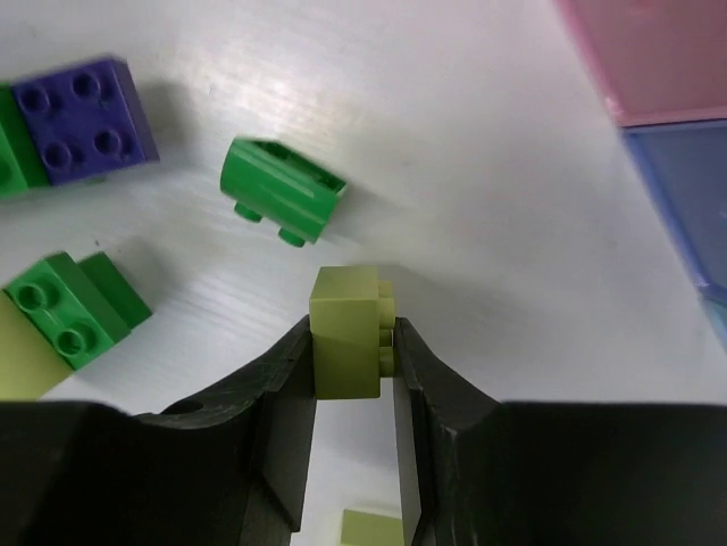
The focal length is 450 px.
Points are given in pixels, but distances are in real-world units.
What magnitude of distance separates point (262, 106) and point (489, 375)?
0.136 metres

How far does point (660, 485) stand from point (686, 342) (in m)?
0.184

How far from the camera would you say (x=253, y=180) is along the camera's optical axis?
119mm

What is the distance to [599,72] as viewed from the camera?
0.490 ft

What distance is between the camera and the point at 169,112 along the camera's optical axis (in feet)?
0.515

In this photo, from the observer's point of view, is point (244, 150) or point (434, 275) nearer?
point (244, 150)

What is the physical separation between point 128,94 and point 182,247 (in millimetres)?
58

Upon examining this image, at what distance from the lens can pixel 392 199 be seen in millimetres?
165

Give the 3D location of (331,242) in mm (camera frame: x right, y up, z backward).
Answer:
(-16, 10, -169)

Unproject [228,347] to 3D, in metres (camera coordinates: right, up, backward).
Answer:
(-0.059, -0.031, -0.180)

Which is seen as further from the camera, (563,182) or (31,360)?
(563,182)

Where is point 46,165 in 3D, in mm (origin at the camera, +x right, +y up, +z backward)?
(-97, 31, -131)

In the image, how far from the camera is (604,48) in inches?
5.49

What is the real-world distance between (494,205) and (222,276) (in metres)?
0.107

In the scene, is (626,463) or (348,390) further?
(348,390)

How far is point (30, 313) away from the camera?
4.88 inches

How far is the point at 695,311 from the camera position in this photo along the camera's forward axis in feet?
0.576

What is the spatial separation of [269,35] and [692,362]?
0.206 metres

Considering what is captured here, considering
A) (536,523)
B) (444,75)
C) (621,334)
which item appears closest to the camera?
(536,523)

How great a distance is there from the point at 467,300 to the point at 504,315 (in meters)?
0.016

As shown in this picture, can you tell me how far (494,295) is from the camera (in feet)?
0.571

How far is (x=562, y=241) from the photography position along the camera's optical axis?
0.553 ft

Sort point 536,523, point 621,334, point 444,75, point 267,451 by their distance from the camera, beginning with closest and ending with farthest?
point 536,523, point 267,451, point 444,75, point 621,334
